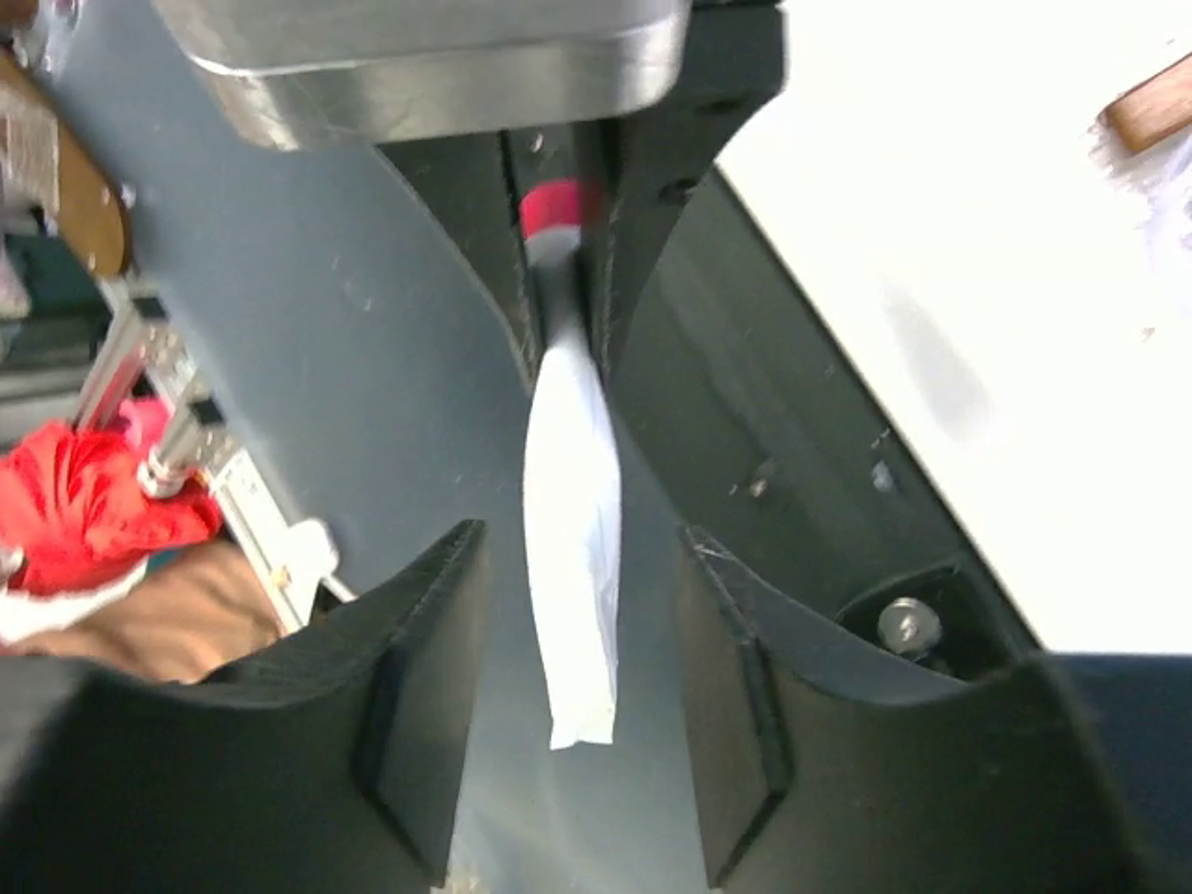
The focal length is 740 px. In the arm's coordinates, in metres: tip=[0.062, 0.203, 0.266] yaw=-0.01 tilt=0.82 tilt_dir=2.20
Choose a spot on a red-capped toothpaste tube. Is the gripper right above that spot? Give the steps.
Red-capped toothpaste tube: at (572, 466)
Going straight down, the gripper lands at: (870, 375)
Error right in the picture ≈ -0.020 m
Error up in the picture ≈ 0.005 m, after correcting for the viewing angle (in raw pixels, the point is below the landing spot)
Picture right, in the arm's axes = (cos(yaw), sin(yaw)) = (cos(-0.01), sin(-0.01)) = (1.000, -0.010)
Picture up, in the arm's axes = (-sin(yaw), cos(yaw)) = (0.010, 1.000)
Move = error right · picture right + error up · picture up = -0.020 · (1.000, -0.010) + 0.005 · (0.010, 1.000) = (-0.020, 0.005) m
New position = tip + move = (0.062, 0.203) + (-0.020, 0.005) = (0.042, 0.208) m
Length of the move = √((-0.020)² + 0.005²) = 0.021 m
Lined up (within 0.02 m)? 0.021 ≥ 0.02, so no
